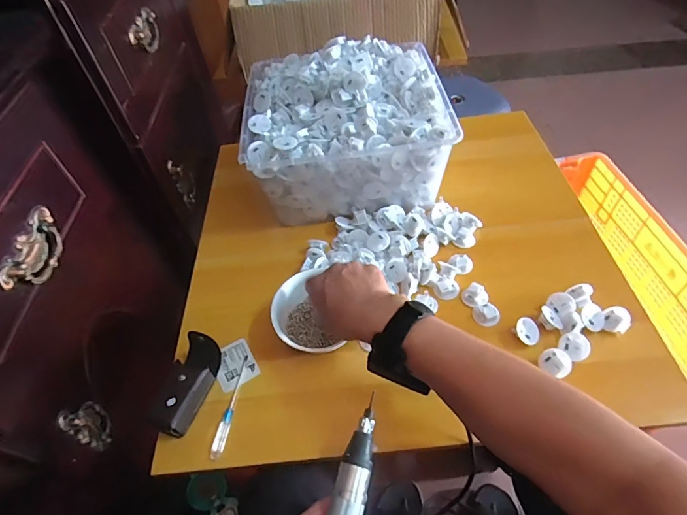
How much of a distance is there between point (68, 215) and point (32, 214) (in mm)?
50

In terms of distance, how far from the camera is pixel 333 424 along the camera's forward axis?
48.1 cm

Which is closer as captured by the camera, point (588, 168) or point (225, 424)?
point (225, 424)

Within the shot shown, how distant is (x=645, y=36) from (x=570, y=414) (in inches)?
85.34

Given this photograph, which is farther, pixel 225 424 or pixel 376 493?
pixel 376 493

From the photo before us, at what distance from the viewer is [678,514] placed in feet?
0.77

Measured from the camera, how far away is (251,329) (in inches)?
22.01

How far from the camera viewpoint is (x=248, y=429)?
482 millimetres

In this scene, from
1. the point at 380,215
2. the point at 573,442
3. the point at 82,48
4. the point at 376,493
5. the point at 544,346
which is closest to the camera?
the point at 573,442

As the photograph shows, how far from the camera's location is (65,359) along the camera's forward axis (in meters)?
0.46

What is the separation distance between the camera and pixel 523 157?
0.72m

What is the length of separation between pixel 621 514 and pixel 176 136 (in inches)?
25.99

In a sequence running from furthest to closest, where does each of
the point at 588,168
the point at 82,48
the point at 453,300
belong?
1. the point at 588,168
2. the point at 453,300
3. the point at 82,48

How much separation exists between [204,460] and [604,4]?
2.30 metres

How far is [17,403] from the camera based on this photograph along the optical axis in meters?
0.39

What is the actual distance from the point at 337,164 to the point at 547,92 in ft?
4.72

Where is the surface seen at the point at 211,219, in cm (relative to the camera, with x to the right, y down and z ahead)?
(-21.5, -6.1, 68.8)

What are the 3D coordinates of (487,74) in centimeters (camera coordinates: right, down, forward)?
(57.9, -73.1, 167.2)

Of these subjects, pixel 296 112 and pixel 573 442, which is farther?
pixel 296 112

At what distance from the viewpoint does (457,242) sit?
609 millimetres

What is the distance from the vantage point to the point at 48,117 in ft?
1.40

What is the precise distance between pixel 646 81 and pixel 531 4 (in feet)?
2.76

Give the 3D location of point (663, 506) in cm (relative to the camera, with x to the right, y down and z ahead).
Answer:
(18.6, 14.4, 24.1)
